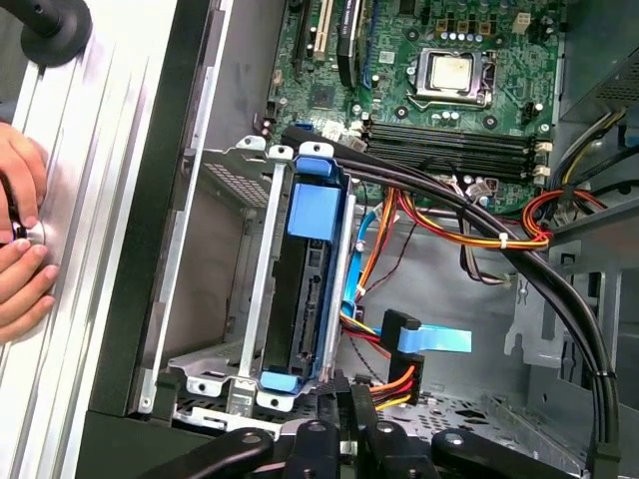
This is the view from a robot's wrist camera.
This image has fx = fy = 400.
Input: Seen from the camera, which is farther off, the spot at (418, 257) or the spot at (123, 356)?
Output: the spot at (418, 257)
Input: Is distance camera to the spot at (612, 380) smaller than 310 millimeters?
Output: yes
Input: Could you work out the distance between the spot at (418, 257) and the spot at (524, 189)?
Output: approximately 103 millimeters
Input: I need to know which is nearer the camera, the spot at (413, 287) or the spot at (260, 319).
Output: the spot at (260, 319)
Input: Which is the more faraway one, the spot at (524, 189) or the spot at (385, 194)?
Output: the spot at (524, 189)
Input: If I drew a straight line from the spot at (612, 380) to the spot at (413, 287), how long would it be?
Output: approximately 165 millimeters
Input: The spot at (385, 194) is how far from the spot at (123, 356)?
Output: approximately 188 millimeters
